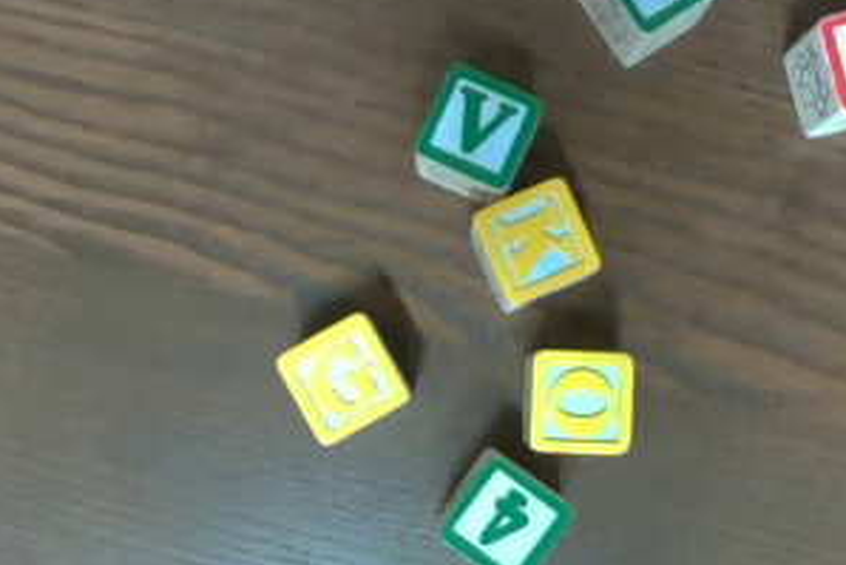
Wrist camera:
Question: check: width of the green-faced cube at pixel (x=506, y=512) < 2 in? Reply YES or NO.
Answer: YES

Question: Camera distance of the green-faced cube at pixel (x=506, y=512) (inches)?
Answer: about 10.7 in

